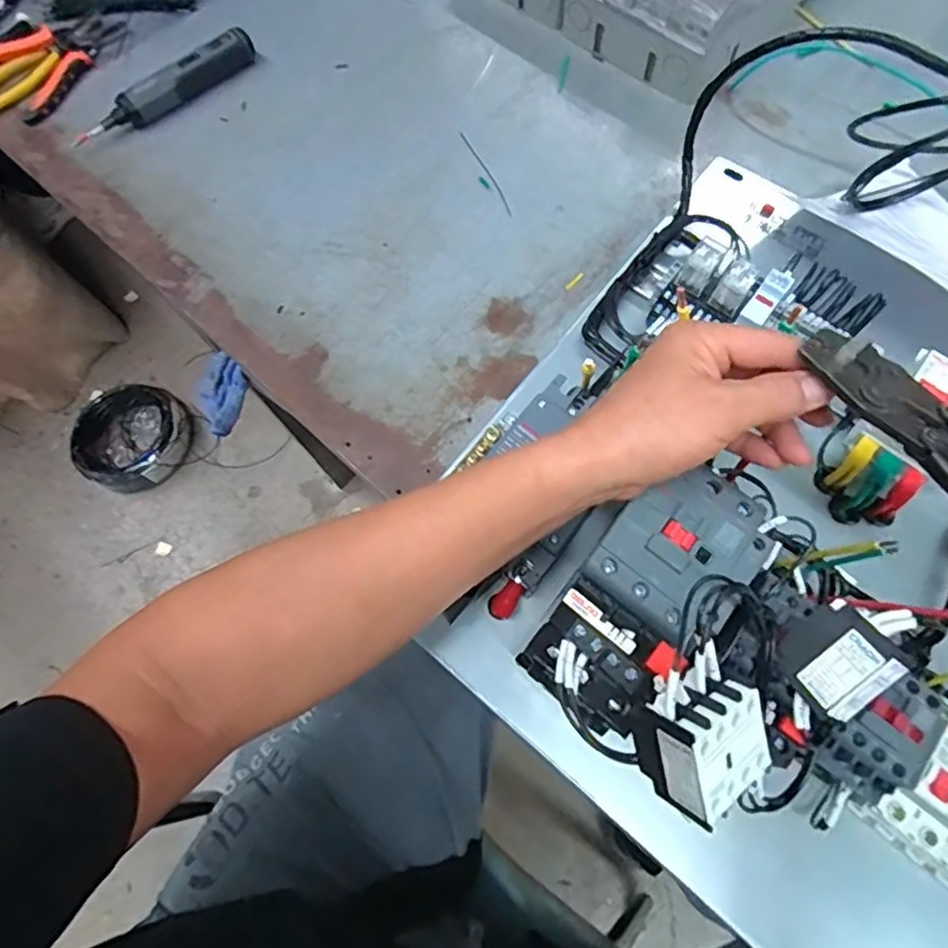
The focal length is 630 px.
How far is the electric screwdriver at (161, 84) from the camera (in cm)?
64.6
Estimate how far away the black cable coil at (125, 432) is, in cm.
115.4
